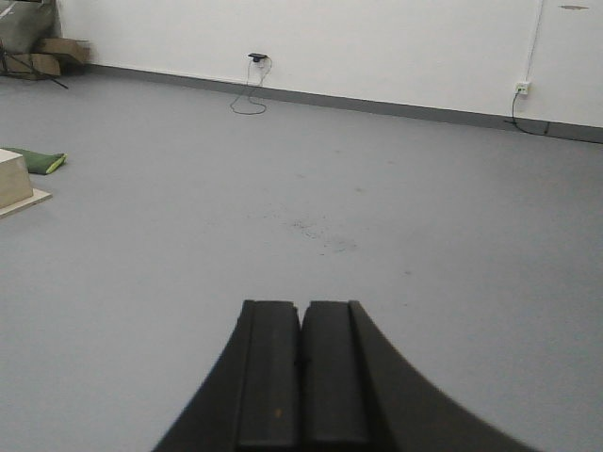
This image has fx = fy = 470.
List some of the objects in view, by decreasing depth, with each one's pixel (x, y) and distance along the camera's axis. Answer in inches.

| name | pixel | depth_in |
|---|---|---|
| white power outlet | [521, 88] | 121.3 |
| green cushion | [37, 163] | 100.9 |
| wooden board | [39, 196] | 89.1 |

